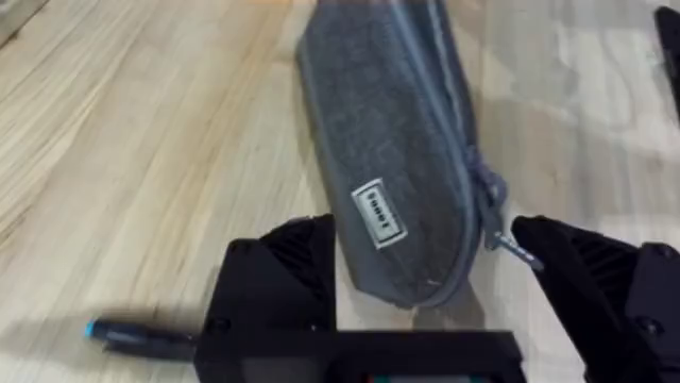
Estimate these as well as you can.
the pen seen at (134,334) range from camera: 19.5 cm
the bag seen at (398,160) z distance from camera: 20.7 cm
the point at (572,56) vs the point at (363,257) farther: The point at (572,56)
depth at the point at (35,303): 19.6 cm
depth at the point at (621,18): 47.5 cm
depth of the point at (447,199): 19.3 cm
